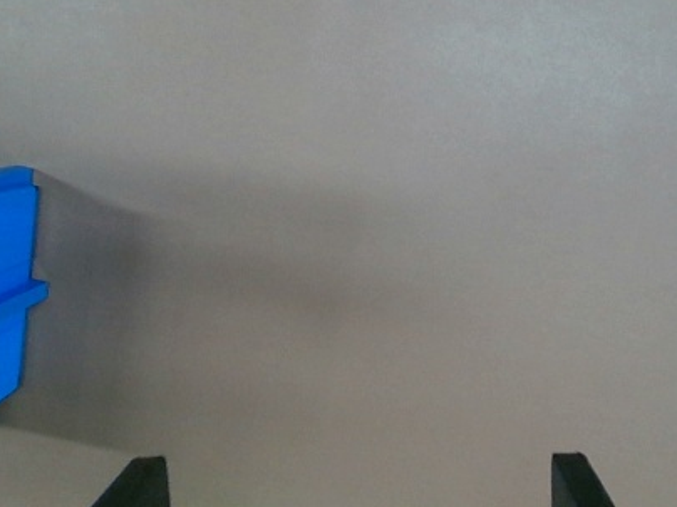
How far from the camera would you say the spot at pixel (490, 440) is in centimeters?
about 68.0 cm
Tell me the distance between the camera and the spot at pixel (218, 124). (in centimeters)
about 64.9 cm
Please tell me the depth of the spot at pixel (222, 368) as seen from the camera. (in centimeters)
about 70.8 cm
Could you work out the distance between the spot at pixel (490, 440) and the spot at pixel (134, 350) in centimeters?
about 38.9 cm
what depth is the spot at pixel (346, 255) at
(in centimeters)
about 65.9 cm
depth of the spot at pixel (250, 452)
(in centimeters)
about 72.5 cm
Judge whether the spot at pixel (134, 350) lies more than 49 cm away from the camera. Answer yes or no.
yes
